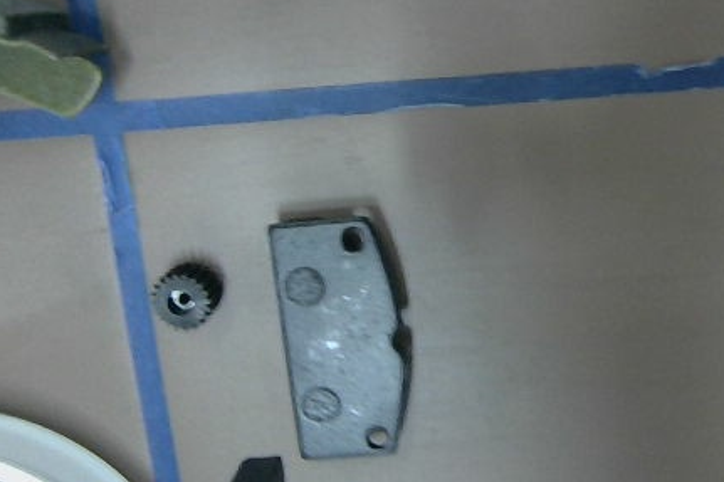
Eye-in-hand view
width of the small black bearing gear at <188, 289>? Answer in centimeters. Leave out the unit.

2.3

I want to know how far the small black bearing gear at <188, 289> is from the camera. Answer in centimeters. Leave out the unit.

26.3

